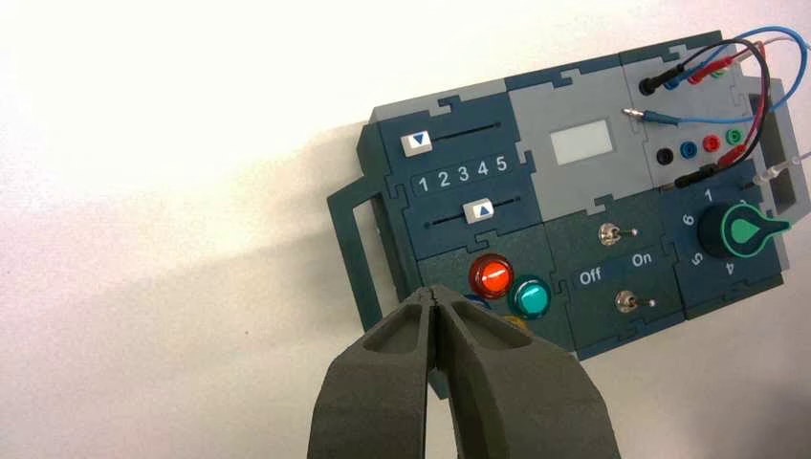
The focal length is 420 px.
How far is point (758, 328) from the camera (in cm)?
44.1
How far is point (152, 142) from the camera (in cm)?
33.4
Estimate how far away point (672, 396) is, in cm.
42.2
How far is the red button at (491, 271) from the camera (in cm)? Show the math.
Real size ≈ 3.0 cm
Edge pixels: (482, 295), (498, 255)
Size in pixels = √((498 - 482)² + (295 - 255)²) = 43 px
Distance = focal length × real size / size in pixels = 420 × 3.0 / 43 = 29.3 cm
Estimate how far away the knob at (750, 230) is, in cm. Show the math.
Real size ≈ 6.5 cm
Edge pixels: (698, 230), (786, 230)
Size in pixels = 786 - 698 = 88 px
Distance = focal length × real size / size in pixels = 420 × 6.5 / 88 = 31.0 cm
